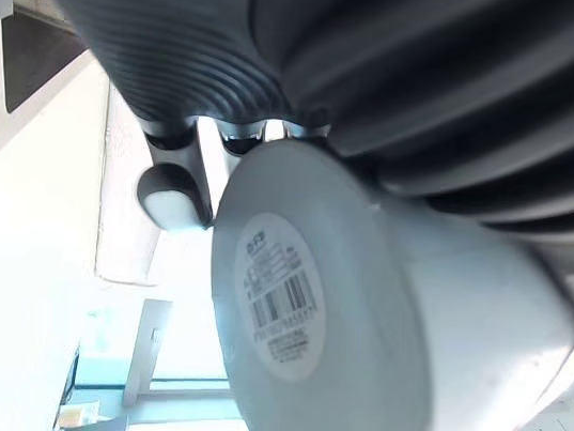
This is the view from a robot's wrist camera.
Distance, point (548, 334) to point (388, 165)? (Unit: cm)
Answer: About 4.9 centimeters
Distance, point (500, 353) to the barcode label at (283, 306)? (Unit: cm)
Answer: About 5.2 centimeters
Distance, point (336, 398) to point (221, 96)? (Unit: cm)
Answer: About 7.7 centimeters
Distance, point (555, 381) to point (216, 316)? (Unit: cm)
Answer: About 10.1 centimeters
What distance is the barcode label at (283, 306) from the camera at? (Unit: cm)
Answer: About 9.1 centimeters
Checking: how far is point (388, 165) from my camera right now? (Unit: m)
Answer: About 0.062 meters
